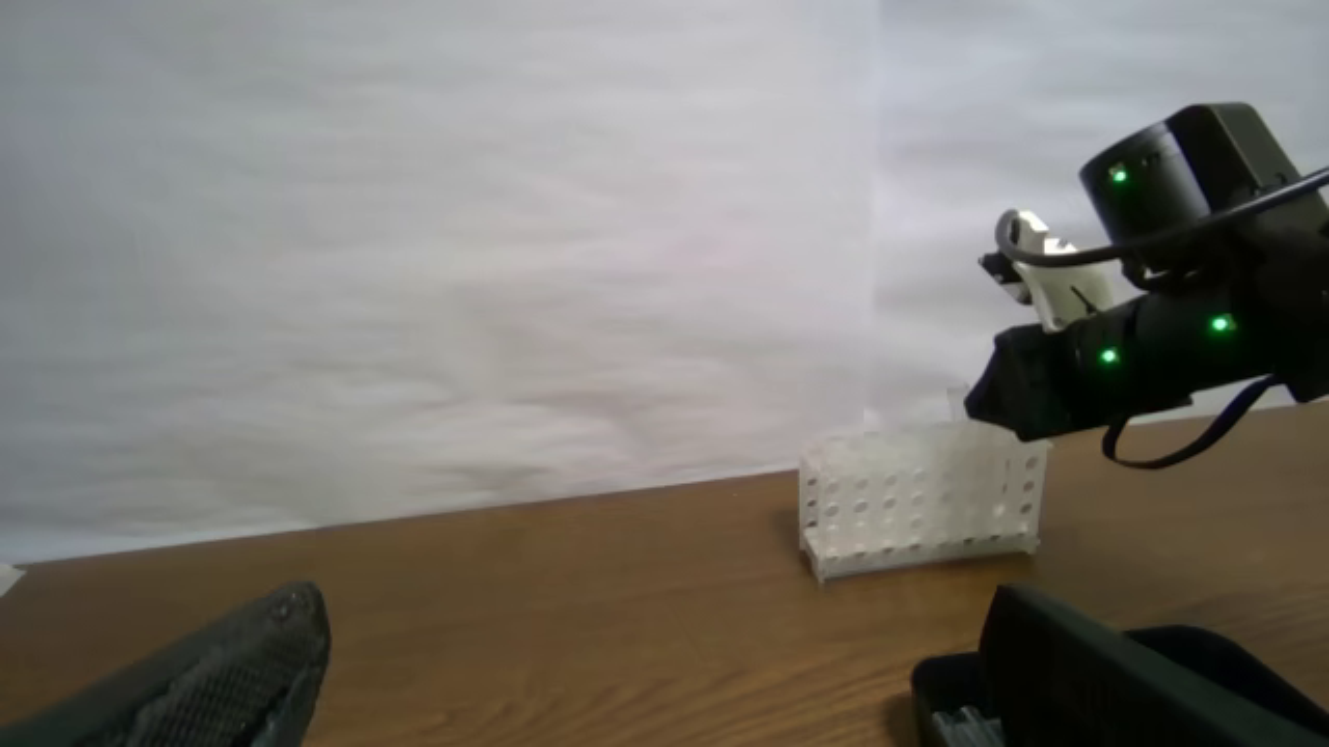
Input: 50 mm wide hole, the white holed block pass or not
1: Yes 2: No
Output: 2
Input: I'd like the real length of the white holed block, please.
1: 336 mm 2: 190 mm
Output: 2
